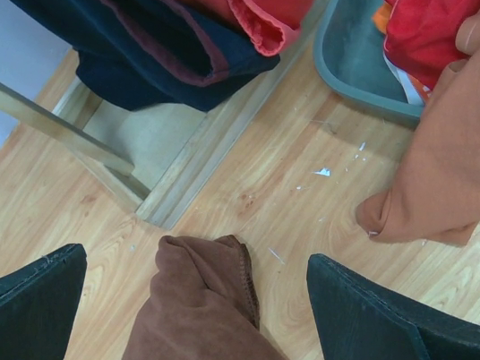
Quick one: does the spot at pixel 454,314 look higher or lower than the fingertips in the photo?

Lower.

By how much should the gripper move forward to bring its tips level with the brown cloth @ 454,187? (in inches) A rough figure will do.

About 5 in.

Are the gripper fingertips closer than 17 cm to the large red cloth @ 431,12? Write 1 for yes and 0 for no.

0

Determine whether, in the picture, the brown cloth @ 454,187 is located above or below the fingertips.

Above.

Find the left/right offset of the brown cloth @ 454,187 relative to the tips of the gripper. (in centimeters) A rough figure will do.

19 cm right.

